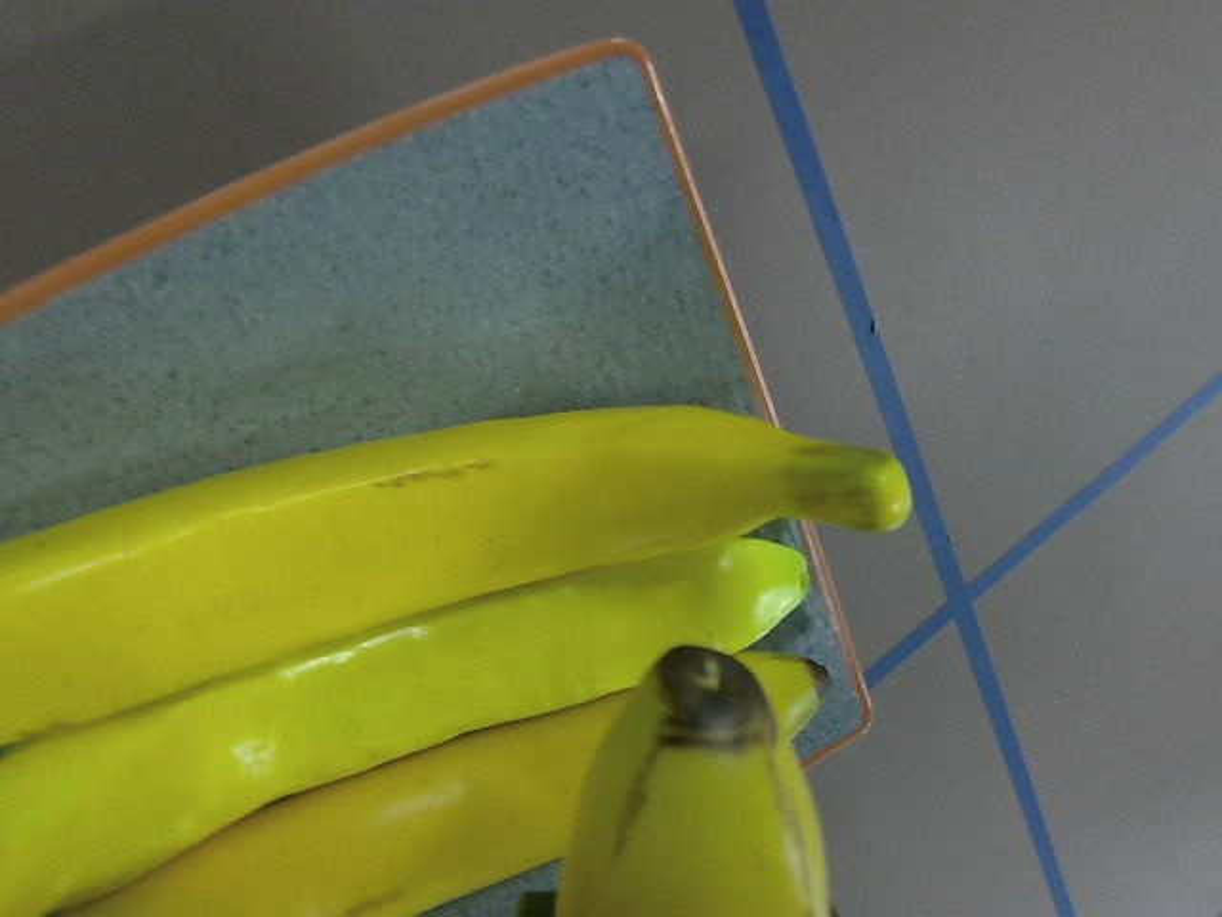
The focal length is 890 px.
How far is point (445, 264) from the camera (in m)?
0.192
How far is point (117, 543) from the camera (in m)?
0.165
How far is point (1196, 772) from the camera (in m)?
0.509
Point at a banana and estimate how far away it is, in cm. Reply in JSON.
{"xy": [142, 600], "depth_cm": 16.7}
